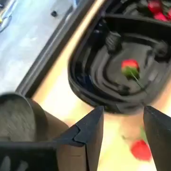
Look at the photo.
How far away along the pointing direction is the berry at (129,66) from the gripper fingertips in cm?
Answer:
12.7
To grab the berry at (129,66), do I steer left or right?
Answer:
right
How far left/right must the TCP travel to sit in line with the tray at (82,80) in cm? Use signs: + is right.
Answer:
-5.0
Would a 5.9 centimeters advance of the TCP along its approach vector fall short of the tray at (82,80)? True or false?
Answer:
true
